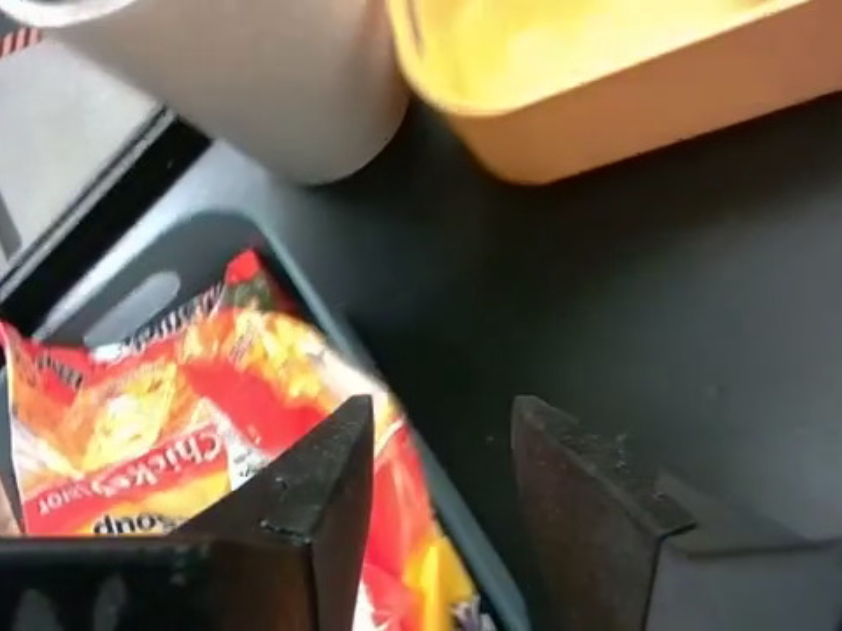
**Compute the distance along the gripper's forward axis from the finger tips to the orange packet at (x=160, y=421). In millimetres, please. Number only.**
60

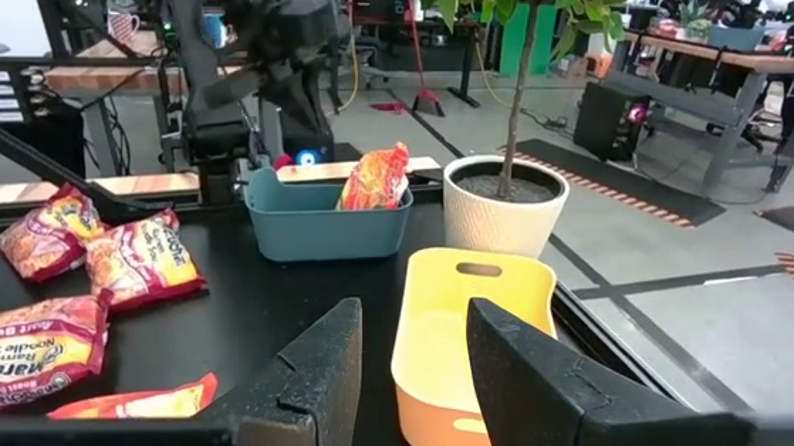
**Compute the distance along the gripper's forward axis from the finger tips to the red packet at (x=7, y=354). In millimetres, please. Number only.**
242

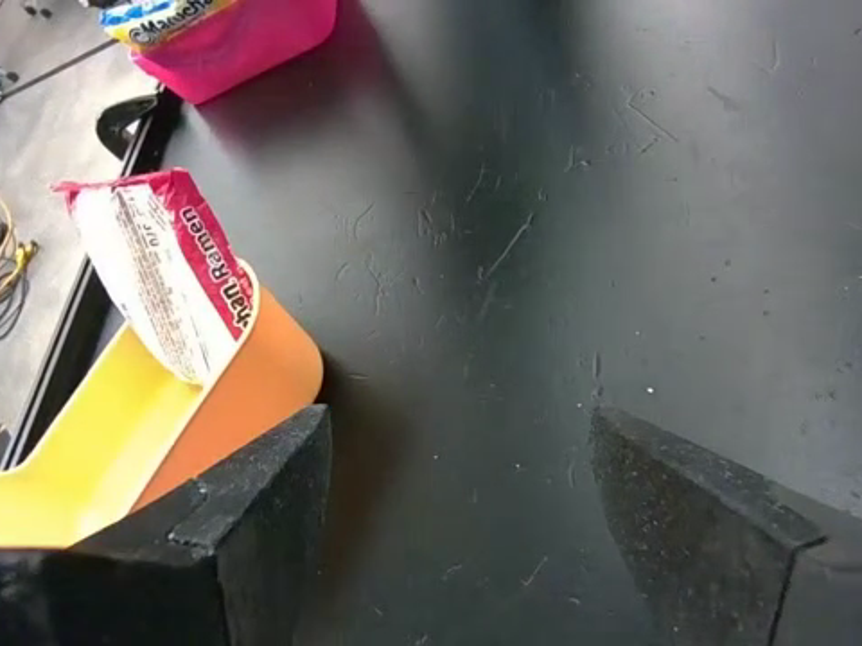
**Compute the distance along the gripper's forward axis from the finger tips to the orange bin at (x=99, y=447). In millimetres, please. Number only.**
221

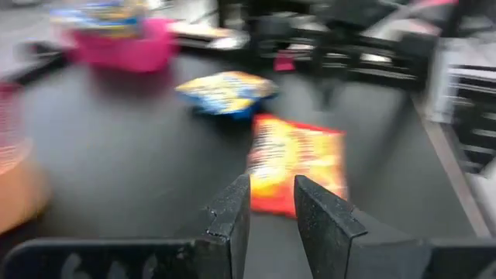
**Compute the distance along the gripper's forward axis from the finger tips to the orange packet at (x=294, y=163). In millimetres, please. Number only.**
184

